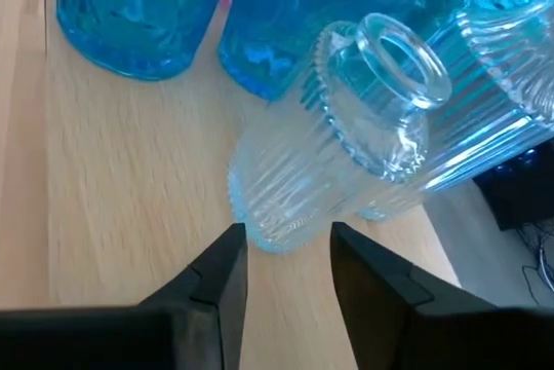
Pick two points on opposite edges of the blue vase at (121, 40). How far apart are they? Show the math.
Actual size ≈ 5.6 cm
Endpoints: (69, 40), (201, 40)
Size in pixels = 201 − 69 = 132 px
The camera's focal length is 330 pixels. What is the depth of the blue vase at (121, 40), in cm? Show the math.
Distance from the camera = focal length × actual size / size in pixels = 330 × 5.6 / 132 = 14.0 cm
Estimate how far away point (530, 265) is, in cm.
204.6
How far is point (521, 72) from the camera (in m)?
0.108
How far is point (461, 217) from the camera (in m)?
1.956
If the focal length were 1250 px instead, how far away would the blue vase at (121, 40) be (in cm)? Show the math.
Distance from the camera = focal length × actual size / size in pixels = 1250 × 5.6 / 132 = 53.0 cm
